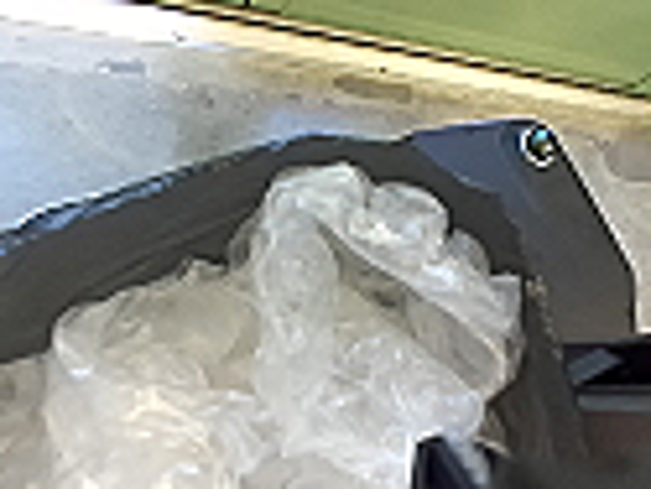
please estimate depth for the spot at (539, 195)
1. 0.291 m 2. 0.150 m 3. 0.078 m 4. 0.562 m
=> 4
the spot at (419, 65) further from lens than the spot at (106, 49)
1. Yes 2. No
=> 1
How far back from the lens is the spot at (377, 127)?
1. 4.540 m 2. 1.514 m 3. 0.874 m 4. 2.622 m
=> 3
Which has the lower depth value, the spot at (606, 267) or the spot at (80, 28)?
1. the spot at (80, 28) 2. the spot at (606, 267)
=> 2
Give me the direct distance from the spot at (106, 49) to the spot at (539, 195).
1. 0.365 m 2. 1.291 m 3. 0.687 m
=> 3
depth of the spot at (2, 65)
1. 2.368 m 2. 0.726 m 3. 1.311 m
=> 2
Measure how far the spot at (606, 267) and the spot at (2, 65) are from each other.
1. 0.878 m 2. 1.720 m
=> 1
